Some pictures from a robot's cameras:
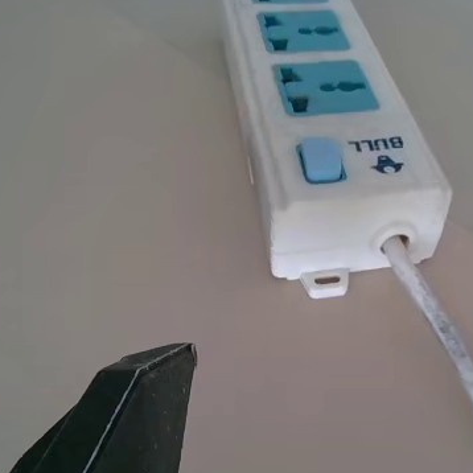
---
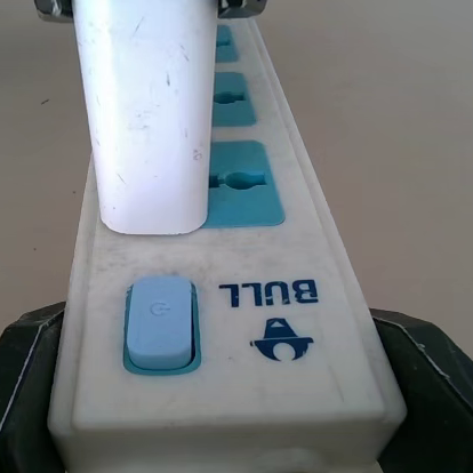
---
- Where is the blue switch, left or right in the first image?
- right
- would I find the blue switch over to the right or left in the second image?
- left
